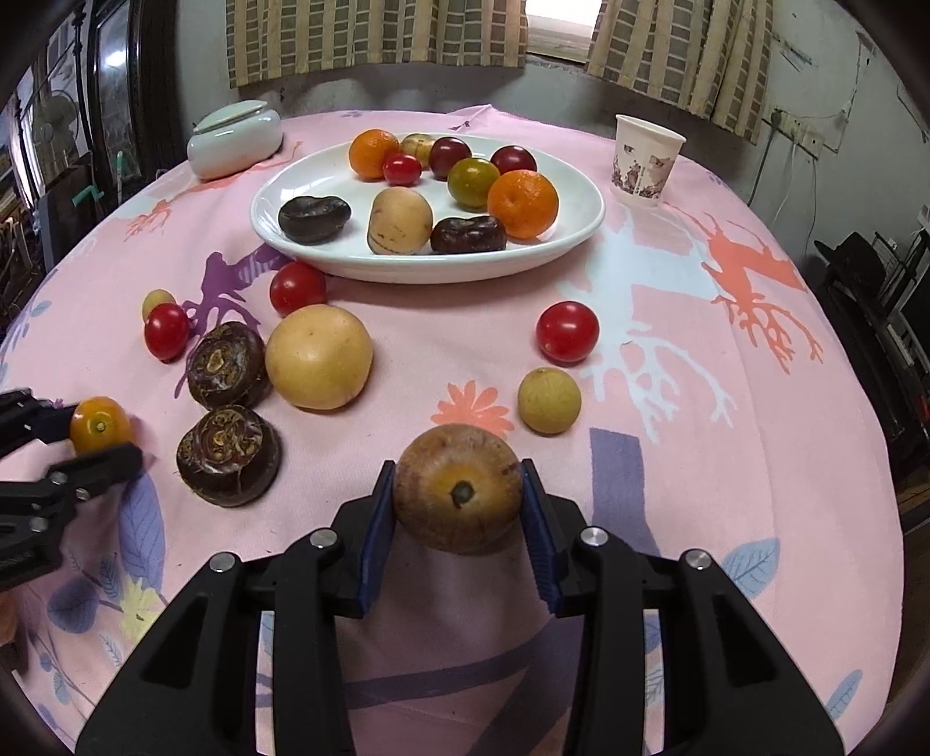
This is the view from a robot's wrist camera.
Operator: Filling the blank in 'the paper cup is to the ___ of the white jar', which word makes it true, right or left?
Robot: right
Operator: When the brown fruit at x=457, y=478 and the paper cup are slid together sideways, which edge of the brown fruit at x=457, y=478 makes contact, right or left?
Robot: right
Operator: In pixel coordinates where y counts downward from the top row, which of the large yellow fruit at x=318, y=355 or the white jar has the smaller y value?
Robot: the white jar
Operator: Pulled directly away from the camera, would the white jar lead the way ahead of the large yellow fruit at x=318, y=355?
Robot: yes
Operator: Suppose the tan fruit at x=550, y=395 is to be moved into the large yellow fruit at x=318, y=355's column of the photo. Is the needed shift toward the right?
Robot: no
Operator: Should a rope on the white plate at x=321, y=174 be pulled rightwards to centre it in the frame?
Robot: yes
